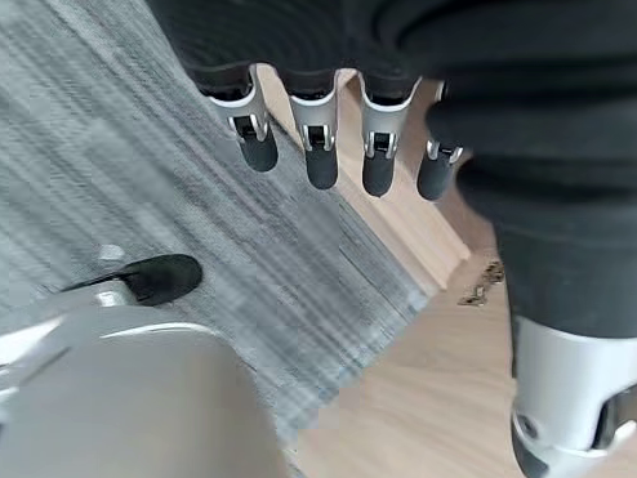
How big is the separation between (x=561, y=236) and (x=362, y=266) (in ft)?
2.300

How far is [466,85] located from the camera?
0.189 feet

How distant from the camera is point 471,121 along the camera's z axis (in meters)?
0.057

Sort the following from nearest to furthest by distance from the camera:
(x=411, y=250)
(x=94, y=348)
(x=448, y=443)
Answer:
(x=94, y=348) < (x=448, y=443) < (x=411, y=250)

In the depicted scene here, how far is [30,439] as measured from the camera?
14.2cm

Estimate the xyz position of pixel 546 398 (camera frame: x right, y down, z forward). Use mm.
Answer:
(41, 29, 68)

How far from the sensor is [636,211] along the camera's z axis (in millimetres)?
46

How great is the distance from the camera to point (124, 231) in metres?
0.592

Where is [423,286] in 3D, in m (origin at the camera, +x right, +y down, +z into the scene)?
(0.210, 0.095, 0.783)

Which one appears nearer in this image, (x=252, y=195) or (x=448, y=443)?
(x=448, y=443)

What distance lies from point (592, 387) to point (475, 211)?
0.113ft

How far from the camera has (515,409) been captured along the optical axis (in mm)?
78

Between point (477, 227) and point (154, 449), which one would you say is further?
point (477, 227)

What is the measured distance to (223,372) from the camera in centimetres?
18.7

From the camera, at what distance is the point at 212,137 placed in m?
0.656

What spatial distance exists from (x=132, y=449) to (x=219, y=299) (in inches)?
20.08

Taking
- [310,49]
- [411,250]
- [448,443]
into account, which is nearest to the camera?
[310,49]

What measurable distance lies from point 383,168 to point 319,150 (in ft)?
0.093

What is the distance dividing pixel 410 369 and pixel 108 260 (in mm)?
500

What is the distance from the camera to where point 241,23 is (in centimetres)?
7.3

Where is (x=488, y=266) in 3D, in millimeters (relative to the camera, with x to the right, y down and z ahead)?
(297, 47, 686)

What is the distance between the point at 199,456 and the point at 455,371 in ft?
1.764
